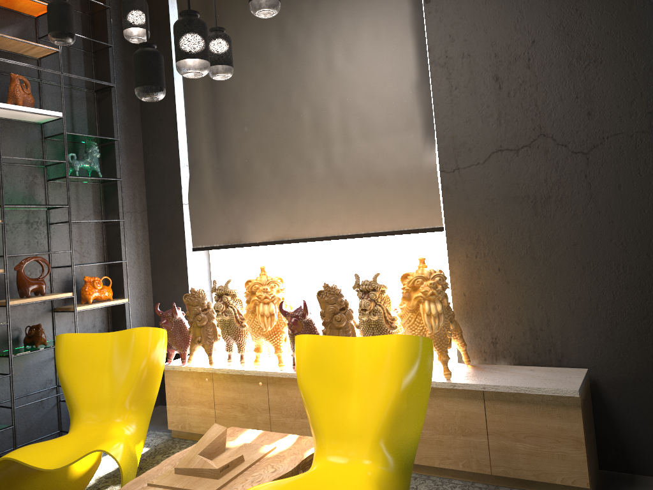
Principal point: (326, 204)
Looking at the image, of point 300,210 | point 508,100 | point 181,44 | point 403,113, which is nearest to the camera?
point 181,44

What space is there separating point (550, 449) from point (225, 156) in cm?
303

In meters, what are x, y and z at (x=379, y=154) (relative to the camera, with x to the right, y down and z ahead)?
(0.36, -0.34, 3.83)

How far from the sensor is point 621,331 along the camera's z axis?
9.49 ft

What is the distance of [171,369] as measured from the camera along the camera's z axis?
12.9 ft

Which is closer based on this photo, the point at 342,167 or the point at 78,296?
the point at 342,167

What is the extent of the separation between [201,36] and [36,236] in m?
2.96

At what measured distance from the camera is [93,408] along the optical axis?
10.5 feet

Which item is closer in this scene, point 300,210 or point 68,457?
point 68,457

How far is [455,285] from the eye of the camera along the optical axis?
334 cm

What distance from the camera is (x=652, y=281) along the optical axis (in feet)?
9.26

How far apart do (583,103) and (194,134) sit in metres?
3.00

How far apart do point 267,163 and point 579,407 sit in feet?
8.70

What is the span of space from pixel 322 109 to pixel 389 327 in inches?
67.0

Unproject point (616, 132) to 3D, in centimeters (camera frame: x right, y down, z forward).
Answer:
(150, -37, 291)

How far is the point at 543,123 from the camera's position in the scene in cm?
309

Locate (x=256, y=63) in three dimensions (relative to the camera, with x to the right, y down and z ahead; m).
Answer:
(-0.54, -1.09, 4.36)

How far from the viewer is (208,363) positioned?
3891 millimetres

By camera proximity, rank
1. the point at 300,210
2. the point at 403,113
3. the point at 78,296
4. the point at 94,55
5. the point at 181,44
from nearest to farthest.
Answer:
1. the point at 181,44
2. the point at 403,113
3. the point at 300,210
4. the point at 78,296
5. the point at 94,55

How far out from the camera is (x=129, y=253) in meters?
4.77

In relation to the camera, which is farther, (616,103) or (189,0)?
(616,103)

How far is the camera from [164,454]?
3675 millimetres

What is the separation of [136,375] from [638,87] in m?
3.13
